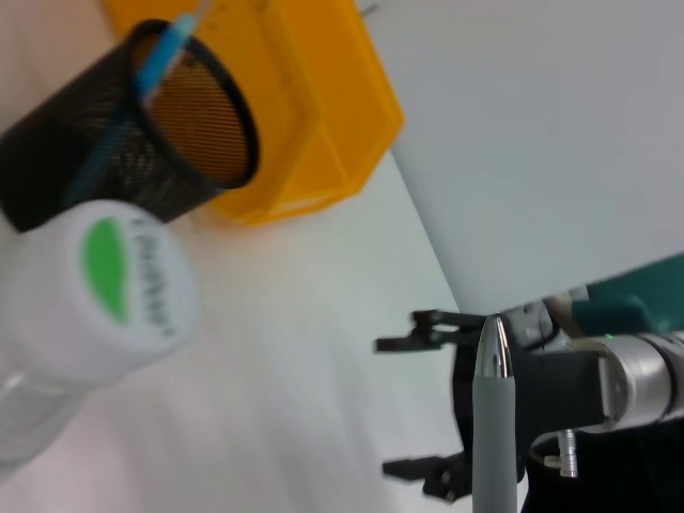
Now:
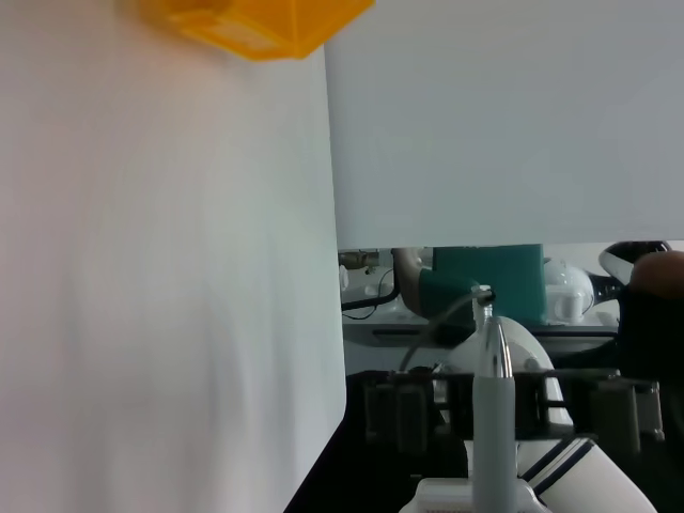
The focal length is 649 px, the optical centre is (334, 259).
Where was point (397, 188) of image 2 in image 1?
[502, 248]
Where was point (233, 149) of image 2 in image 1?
[329, 285]
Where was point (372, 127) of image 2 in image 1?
[459, 201]
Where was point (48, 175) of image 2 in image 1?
[178, 389]
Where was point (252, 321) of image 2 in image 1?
[397, 430]
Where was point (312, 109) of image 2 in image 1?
[396, 209]
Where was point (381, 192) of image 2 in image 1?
[488, 257]
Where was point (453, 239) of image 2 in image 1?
[577, 278]
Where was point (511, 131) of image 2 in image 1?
[594, 159]
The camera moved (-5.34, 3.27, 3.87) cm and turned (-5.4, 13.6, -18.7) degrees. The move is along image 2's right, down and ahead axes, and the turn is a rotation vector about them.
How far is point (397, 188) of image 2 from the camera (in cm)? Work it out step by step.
In image 1: (502, 248)
Lens distortion: small
With the camera's turn undone = (502, 248) rotated by (5.4, -13.6, 18.7) degrees = (352, 217)
Parallax in x = 352 - 397 = -45 px
Pixels from centre = 352 - 334 = 18 px
Depth = (focal length * move right - pixels from centre * move ahead) / parallax = (649 * (-5.34) - 18 * 3.87) / (-45) = (-3465.66 - 69.66) / (-45) = -3535.32 / (-45) = 78.6 cm
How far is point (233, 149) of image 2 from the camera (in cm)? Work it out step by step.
In image 1: (329, 285)
Lens distortion: small
With the camera's turn undone = (329, 285) rotated by (5.4, -13.6, 18.7) degrees = (176, 196)
Parallax in x = 176 - 233 = -57 px
Pixels from centre = 176 - 334 = -158 px
Depth = (focal length * move right - pixels from centre * move ahead) / parallax = (649 * (-5.34) - (-158) * 3.87) / (-57) = (-3465.66 - (-611.46)) / (-57) = -2854.2 / (-57) = 50.1 cm
